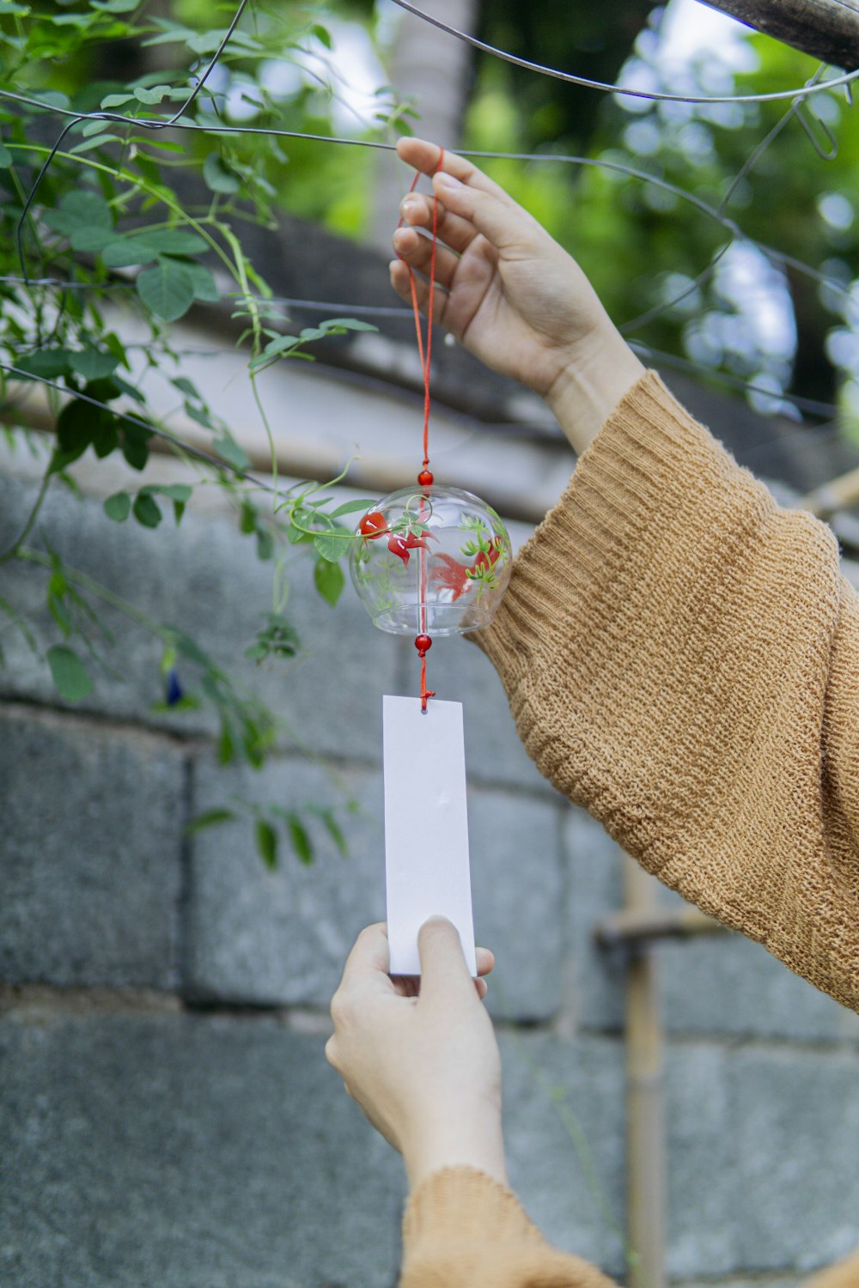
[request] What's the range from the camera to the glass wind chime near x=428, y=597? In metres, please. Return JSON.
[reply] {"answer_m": 0.833}
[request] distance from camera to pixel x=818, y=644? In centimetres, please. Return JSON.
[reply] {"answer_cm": 88.0}
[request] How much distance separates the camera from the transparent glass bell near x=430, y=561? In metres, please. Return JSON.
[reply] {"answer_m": 0.828}
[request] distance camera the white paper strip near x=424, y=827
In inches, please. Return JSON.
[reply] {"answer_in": 31.4}
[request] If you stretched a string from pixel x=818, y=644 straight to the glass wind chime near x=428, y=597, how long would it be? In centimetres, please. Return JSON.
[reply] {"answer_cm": 21.2}
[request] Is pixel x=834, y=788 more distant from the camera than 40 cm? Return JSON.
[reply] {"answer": true}
